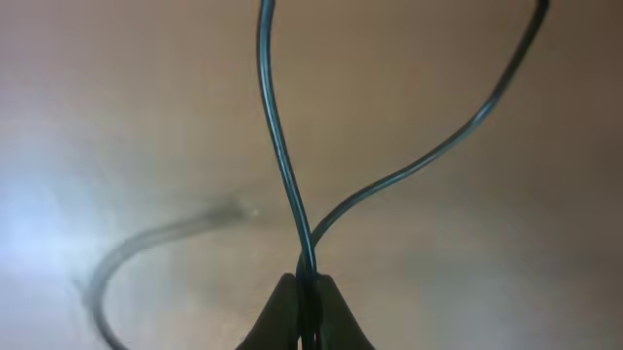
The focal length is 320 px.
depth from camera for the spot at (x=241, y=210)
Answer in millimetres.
191

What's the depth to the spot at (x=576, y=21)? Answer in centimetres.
23.7

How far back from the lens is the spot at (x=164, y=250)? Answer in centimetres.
18.3

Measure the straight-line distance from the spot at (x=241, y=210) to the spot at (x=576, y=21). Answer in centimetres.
28.3

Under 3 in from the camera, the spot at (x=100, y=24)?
No

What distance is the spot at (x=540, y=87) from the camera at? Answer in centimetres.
22.3

